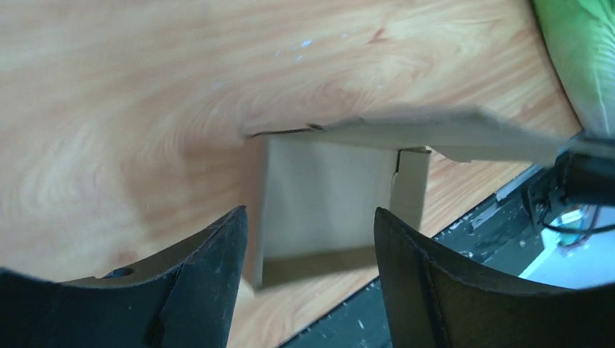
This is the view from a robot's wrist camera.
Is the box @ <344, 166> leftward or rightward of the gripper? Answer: right
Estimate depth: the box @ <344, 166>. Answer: 246 millimeters
